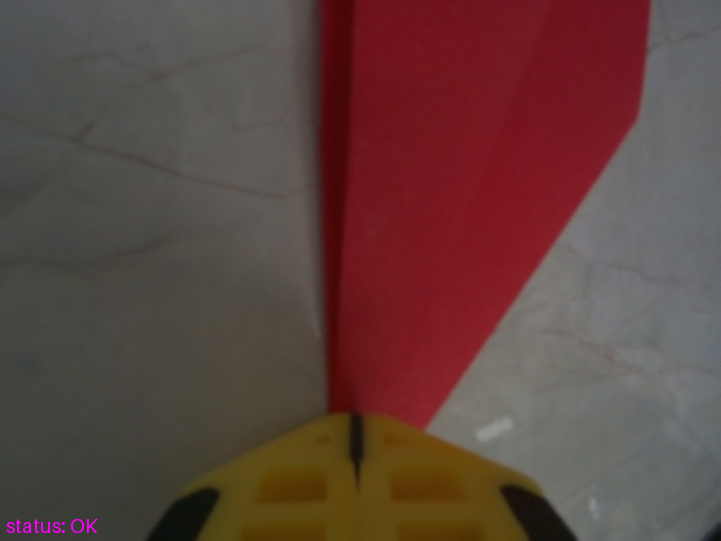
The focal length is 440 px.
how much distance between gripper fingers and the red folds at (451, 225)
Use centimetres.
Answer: The straight-line distance between the gripper tips and the red folds at (451, 225) is 4.9 cm.
